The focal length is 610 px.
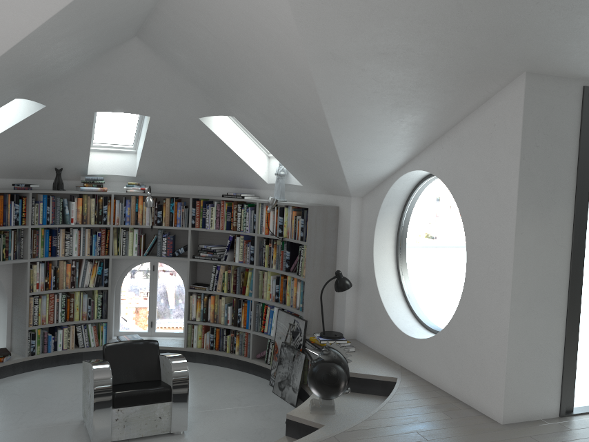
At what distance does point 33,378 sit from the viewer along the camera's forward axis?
6765 millimetres

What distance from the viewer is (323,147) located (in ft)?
17.1

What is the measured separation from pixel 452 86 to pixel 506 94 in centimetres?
41

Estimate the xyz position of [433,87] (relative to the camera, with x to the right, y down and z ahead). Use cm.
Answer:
(96, -92, 422)

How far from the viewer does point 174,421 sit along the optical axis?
5461 mm

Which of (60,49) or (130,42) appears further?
(130,42)

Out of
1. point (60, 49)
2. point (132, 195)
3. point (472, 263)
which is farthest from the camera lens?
point (132, 195)

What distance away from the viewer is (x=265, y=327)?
710 cm

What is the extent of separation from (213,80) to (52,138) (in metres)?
2.23

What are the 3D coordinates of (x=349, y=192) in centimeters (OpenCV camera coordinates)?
(55, -29, 610)

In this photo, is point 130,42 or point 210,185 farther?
point 210,185

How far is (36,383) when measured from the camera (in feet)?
21.7

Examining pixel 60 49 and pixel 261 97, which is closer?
pixel 60 49

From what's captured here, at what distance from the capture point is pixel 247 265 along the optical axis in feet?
23.7

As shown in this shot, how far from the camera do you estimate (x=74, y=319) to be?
7.29 metres

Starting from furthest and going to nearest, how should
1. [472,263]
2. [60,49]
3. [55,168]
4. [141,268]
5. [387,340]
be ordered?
[141,268] → [55,168] → [387,340] → [472,263] → [60,49]

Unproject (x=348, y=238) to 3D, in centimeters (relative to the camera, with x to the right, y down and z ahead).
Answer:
(56, 18, 628)

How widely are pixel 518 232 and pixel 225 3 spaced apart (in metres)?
2.48

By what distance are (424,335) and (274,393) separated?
1.99m

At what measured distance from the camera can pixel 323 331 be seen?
599 cm

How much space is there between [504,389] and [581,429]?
60 cm

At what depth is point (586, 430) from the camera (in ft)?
14.0

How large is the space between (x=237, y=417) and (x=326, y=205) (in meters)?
2.38
